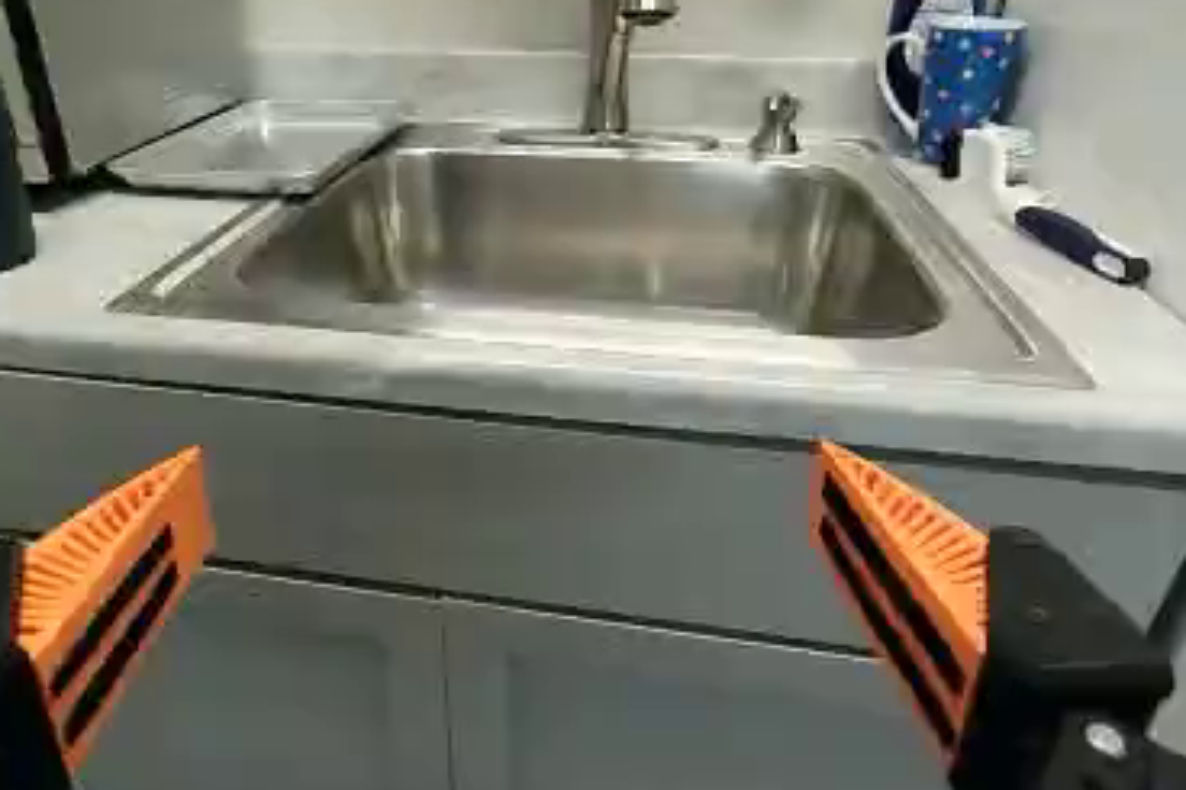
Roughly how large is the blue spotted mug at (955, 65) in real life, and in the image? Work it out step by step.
True size ≈ 12.5 cm
Edge pixels: (924, 18), (991, 121)
Size in pixels = √((991 - 924)² + (121 - 18)²) = 123 px
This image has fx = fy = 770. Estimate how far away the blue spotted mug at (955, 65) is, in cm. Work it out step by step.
Distance from the camera = focal length · true size / size in pixels = 770 · 12.5 / 123 = 78.3 cm
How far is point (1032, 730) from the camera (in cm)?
11.0
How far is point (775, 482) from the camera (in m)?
0.47
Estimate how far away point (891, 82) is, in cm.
84.9
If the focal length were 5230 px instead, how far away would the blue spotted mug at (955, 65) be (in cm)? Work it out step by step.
Distance from the camera = focal length · true size / size in pixels = 5230 · 12.5 / 123 = 531.5 cm
